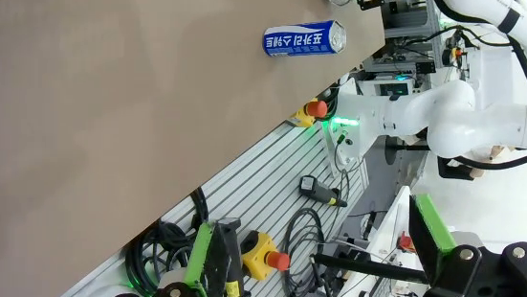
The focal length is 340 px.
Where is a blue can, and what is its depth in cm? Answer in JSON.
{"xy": [312, 38], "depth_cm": 52.1}
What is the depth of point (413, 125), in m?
0.905
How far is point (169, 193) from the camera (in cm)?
42.7
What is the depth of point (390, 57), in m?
3.058
